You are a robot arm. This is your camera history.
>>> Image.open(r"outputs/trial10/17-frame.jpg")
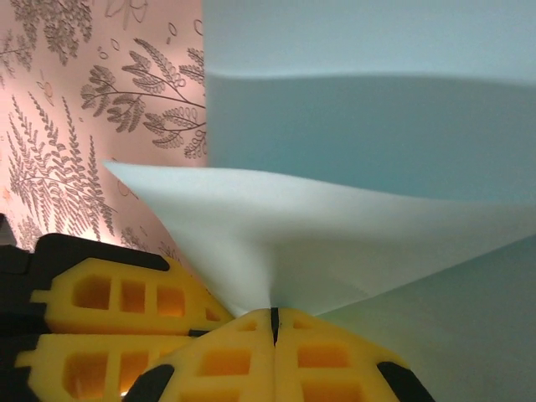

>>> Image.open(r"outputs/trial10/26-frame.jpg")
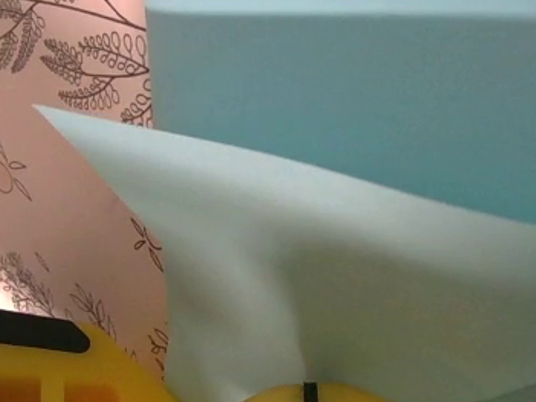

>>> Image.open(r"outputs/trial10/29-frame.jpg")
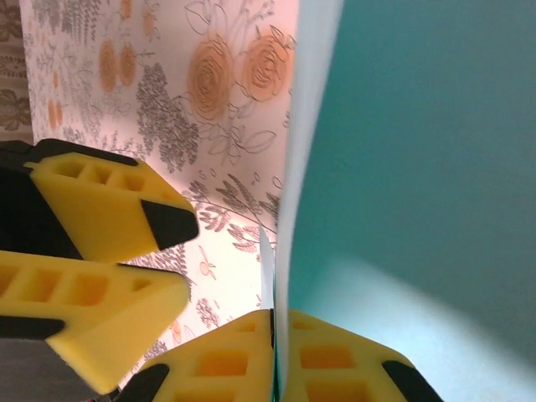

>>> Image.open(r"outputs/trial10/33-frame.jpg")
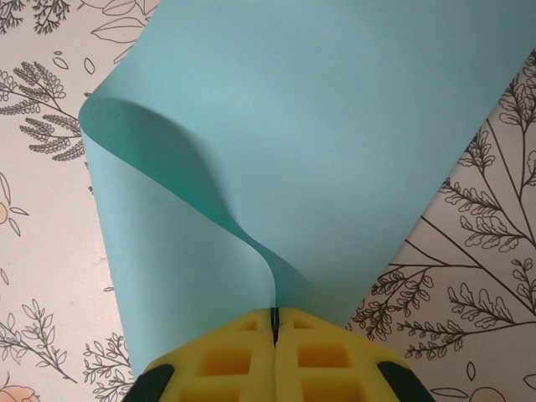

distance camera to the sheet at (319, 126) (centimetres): 9.0
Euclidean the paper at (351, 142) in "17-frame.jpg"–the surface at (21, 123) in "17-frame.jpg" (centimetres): 22.1
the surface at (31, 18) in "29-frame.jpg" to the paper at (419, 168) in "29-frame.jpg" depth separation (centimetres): 34.1
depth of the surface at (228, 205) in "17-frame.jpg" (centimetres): 9.9
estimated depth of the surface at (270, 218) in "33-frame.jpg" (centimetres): 9.3
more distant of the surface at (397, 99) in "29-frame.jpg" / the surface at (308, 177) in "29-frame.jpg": surface at (308, 177) in "29-frame.jpg"
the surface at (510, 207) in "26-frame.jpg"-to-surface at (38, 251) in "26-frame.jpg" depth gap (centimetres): 7.4
